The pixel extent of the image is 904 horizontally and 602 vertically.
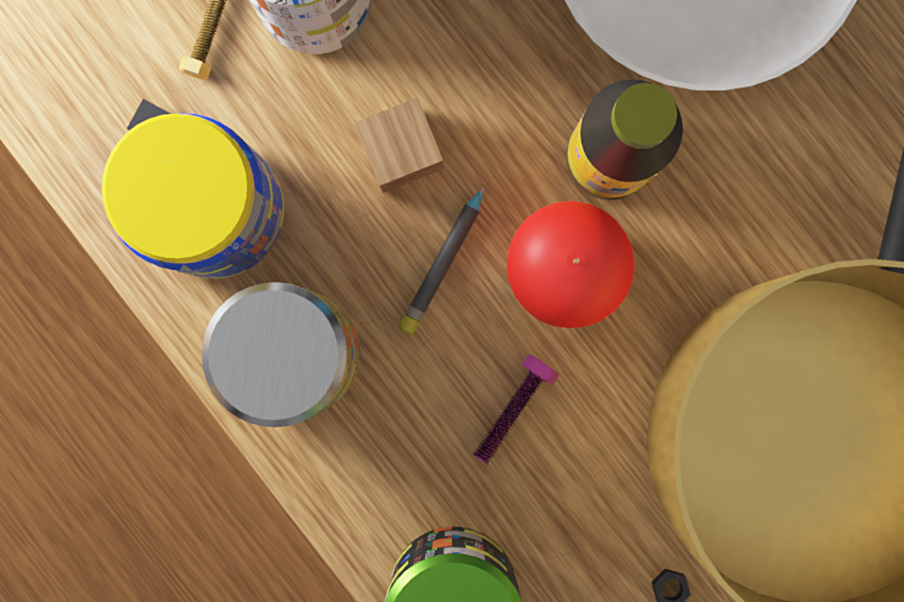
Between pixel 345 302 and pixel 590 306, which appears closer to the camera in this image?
pixel 590 306

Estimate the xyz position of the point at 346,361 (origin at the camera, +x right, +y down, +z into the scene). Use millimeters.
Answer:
(-54, 31, 694)

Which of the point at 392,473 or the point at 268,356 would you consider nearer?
the point at 268,356

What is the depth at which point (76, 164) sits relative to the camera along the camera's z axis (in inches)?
31.65

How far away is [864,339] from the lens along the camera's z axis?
797mm

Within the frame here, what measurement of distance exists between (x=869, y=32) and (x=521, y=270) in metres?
0.260

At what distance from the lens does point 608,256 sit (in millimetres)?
740

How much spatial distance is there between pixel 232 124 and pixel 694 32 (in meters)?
0.278

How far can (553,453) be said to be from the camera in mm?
799

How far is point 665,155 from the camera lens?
27.09 inches

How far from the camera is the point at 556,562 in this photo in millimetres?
797

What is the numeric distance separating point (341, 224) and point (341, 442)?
0.422 ft

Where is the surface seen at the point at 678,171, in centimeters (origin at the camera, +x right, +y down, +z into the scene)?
(13.4, -7.6, 80.4)

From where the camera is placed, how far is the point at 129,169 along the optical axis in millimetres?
688

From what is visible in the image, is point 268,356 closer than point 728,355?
Yes

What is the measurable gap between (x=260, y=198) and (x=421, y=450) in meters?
0.187

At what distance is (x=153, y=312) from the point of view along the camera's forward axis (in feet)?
2.629
